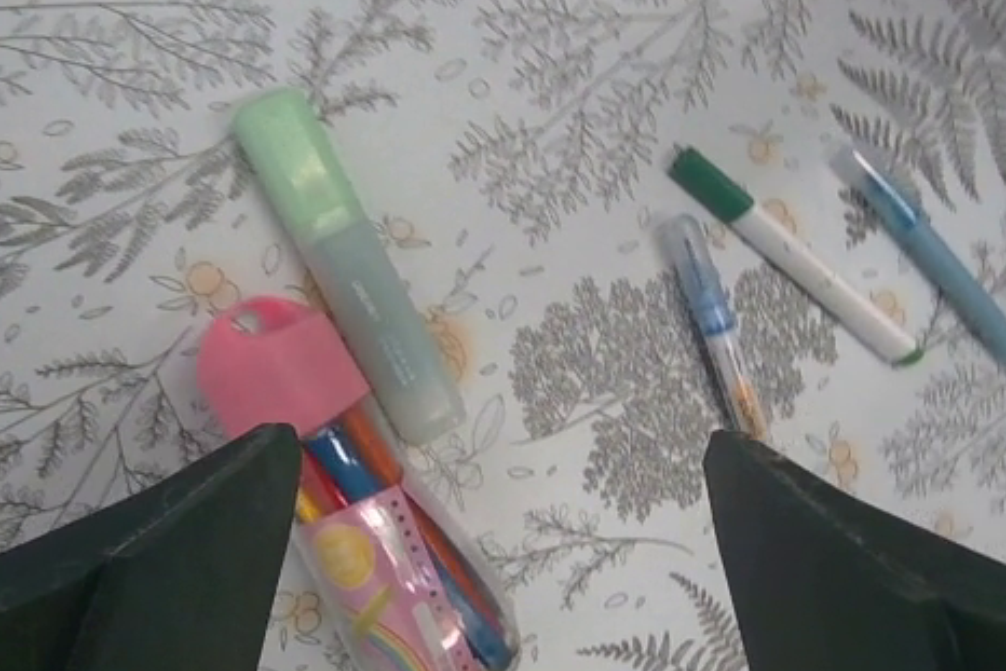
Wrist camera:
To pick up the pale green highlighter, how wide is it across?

Roughly 2.3 centimetres.

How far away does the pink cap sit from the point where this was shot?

Roughly 23.3 centimetres.

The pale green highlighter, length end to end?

Roughly 11.7 centimetres.

